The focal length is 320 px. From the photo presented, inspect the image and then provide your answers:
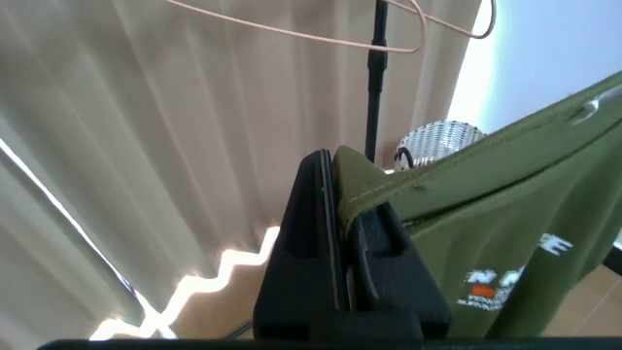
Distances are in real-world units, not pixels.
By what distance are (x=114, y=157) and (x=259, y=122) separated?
14.15 inches

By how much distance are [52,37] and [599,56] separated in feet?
4.462

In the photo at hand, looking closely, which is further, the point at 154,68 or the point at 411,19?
the point at 411,19

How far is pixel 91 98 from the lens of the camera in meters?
0.607

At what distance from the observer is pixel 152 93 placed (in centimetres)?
66.7

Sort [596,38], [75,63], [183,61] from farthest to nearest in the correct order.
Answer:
[596,38] → [183,61] → [75,63]

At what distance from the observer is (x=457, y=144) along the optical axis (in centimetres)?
100.2

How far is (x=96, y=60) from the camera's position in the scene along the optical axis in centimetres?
57.5

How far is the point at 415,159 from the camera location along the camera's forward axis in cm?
97.8

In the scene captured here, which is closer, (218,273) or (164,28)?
(164,28)

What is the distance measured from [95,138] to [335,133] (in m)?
0.674

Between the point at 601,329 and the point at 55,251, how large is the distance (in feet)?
5.020

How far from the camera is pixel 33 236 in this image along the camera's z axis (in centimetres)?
69.9

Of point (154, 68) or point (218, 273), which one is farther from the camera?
point (218, 273)

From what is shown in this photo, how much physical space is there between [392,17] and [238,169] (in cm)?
62.6

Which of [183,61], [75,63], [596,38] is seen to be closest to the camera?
[75,63]

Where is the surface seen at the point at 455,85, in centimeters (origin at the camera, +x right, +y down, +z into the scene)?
(60.0, -37.0, 127.8)

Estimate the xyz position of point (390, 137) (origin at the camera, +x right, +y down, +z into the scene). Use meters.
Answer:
(0.319, -0.149, 1.225)

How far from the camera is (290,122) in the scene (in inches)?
36.47

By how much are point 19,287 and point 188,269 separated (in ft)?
1.339

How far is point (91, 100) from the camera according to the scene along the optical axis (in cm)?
60.9

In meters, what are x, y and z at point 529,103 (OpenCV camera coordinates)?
(0.808, -0.265, 1.142)

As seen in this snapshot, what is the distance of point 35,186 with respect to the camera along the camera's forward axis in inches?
25.05
